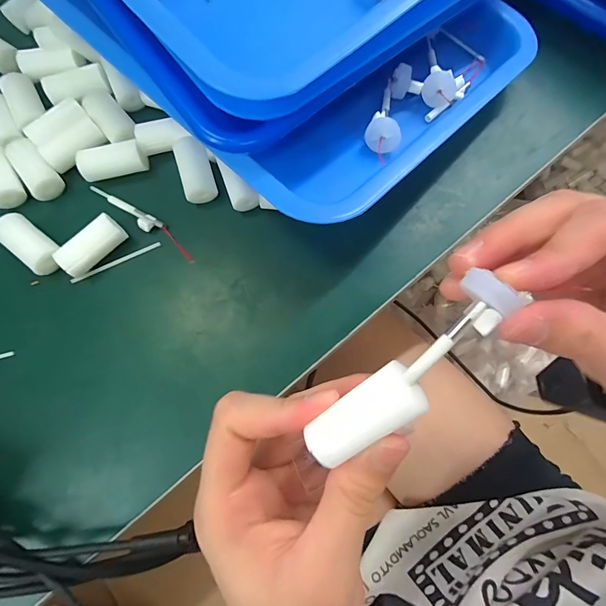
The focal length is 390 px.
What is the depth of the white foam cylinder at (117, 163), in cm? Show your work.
Endpoints: (77, 169), (144, 154)
Physical size ~ 4.6 cm
Size in the image = sqrt((144 - 77)**2 + (169 - 154)**2) = 69 px
Distance = focal length * physical size / size in the image = 390 * 4.6 / 69 = 26.0 cm
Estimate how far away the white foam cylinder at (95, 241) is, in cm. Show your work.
Endpoints: (61, 269), (116, 222)
Physical size ~ 4.6 cm
Size in the image = sqrt((116 - 61)**2 + (269 - 222)**2) = 72 px
Distance = focal length * physical size / size in the image = 390 * 4.6 / 72 = 24.9 cm
